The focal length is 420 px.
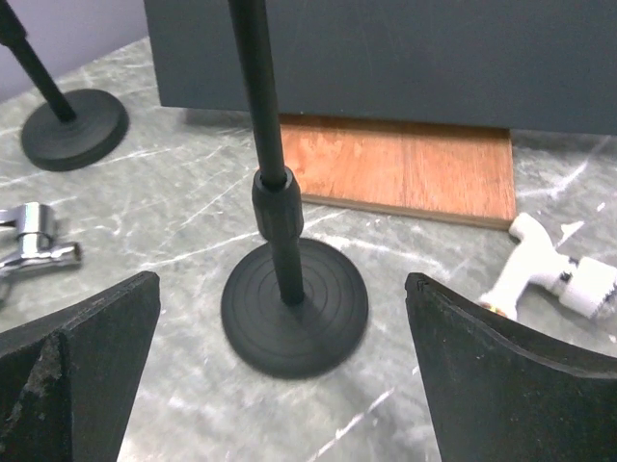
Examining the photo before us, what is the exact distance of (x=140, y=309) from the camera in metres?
0.130

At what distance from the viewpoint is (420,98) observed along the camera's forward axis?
0.364m

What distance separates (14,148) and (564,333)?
532 millimetres

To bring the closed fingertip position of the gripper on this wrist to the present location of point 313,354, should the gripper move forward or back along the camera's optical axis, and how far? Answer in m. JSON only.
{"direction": "forward", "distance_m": 0.136}

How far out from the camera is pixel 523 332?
0.301ft

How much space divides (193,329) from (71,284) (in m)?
0.115

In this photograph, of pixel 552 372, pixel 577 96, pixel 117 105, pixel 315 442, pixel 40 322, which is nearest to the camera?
pixel 552 372

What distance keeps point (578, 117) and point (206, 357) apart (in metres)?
0.358

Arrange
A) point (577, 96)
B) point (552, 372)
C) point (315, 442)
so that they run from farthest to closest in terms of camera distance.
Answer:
point (577, 96), point (315, 442), point (552, 372)

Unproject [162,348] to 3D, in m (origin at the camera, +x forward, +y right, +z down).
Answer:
(0.305, -0.108, 0.087)

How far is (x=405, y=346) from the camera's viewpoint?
29.9 cm

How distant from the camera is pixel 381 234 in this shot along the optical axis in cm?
35.0

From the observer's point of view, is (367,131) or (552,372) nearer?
(552,372)

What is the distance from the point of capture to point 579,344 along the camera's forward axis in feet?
0.966

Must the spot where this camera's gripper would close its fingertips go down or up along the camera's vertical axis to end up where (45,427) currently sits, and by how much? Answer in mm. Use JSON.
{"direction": "down", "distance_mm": 22}

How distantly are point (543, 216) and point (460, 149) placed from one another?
0.089 metres

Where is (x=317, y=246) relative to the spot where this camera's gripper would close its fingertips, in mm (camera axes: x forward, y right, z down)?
(181, 17, -6)

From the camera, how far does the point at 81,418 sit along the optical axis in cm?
9.5

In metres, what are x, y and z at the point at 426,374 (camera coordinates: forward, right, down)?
(0.127, 0.035, 0.043)

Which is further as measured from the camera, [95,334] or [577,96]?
[577,96]

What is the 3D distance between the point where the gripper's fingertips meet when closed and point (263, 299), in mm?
159

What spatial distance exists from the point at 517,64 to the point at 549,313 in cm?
19.7

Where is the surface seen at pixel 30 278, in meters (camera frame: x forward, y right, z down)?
(0.341, -0.233, 0.040)

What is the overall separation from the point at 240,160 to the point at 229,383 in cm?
20.8

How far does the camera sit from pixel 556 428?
0.063 meters

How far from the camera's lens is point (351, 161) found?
0.379 m
